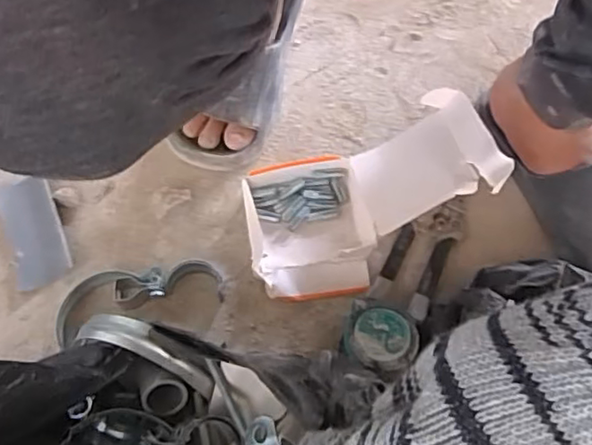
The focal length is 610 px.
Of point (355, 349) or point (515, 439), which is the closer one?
point (515, 439)

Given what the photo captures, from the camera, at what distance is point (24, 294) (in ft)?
1.939

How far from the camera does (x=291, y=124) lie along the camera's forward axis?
0.679 meters

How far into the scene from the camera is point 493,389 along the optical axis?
0.172 metres

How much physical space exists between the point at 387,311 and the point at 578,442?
0.366 meters

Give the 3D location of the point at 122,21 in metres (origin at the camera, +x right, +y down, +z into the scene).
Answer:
(-0.062, -0.072, 0.218)

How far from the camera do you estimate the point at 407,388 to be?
223mm

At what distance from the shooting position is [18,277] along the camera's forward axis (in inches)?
23.64

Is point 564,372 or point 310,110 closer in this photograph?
point 564,372

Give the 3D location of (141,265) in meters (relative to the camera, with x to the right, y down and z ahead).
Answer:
(-0.154, 0.042, 0.610)

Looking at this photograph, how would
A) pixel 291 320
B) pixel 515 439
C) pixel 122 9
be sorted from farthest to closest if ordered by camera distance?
1. pixel 291 320
2. pixel 122 9
3. pixel 515 439

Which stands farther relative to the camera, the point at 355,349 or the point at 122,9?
the point at 355,349

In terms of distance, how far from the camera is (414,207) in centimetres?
55.4

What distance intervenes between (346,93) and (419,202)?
0.200 m

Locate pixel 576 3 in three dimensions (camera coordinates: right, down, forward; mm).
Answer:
(204, -159, 446)

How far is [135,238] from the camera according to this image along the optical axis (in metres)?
0.622

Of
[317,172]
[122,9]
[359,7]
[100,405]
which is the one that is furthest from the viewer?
[359,7]

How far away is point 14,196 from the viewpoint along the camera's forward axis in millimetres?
641

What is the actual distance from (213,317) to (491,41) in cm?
46.2

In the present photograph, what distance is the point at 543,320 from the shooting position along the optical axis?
0.604ft

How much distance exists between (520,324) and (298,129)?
0.511 metres

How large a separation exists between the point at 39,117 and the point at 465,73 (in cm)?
57.4

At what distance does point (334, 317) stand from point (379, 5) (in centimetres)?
41.8
